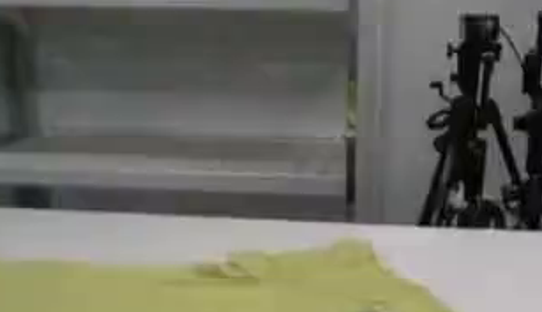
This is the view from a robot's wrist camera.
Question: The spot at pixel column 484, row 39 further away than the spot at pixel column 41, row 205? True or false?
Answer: false

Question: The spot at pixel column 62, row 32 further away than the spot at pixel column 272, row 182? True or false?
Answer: true

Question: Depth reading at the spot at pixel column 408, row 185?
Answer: about 1.66 m

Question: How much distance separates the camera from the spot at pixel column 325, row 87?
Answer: about 1.53 m

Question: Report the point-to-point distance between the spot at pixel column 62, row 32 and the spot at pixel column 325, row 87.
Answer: about 0.69 m

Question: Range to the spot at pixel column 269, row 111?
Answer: about 1.57 m

